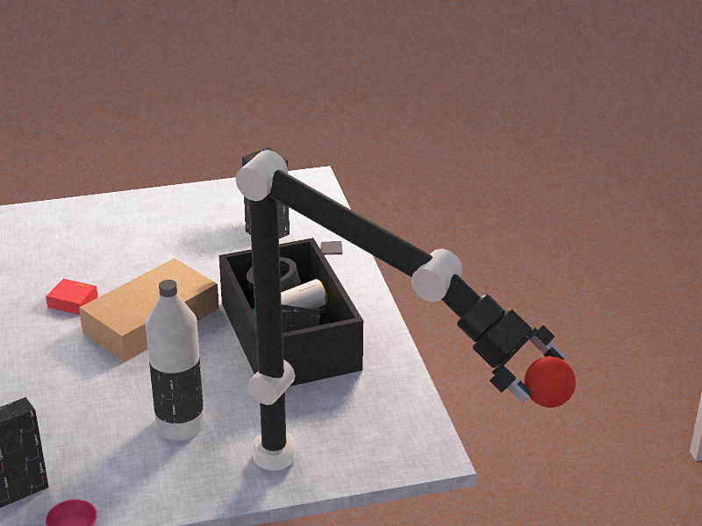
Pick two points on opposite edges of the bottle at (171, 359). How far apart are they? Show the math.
Physical span ~ 8.7 cm
Edge pixels: (149, 361), (200, 357)
Span in pixels = sqrt((200 - 149)**2 + (361 - 357)**2) = 51 px
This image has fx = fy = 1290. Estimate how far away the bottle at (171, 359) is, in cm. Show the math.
Distance from the camera = focal length * physical span / span in pixels = 1290 * 8.7 / 51 = 220.1 cm
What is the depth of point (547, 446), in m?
3.480
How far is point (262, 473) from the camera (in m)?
2.249
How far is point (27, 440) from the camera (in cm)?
214.1
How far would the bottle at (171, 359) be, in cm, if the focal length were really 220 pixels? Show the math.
Distance from the camera = focal length * physical span / span in pixels = 220 * 8.7 / 51 = 37.5 cm
